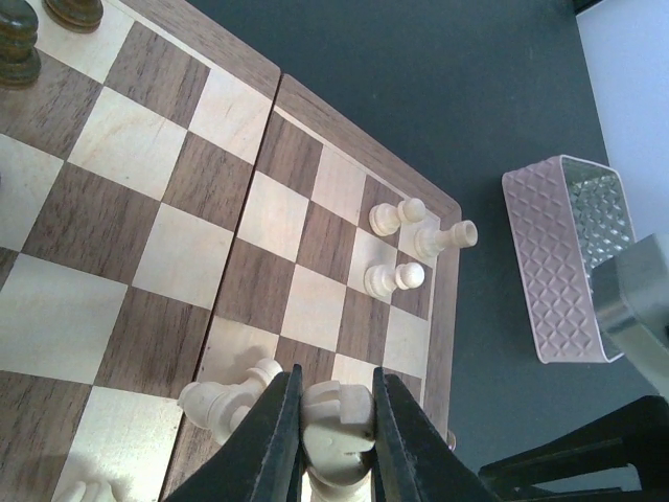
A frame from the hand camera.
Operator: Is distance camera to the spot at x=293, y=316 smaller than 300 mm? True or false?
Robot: True
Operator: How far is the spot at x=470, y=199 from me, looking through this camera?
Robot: Depth: 323 mm.
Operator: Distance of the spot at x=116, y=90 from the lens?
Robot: I'd say 137 mm.
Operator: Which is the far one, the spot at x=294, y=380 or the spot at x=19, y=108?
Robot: That would be the spot at x=19, y=108.
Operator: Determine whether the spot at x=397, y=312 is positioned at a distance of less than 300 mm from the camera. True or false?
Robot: True
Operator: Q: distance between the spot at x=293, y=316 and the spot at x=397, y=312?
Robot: ~64 mm
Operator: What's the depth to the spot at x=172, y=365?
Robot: Roughly 133 mm.
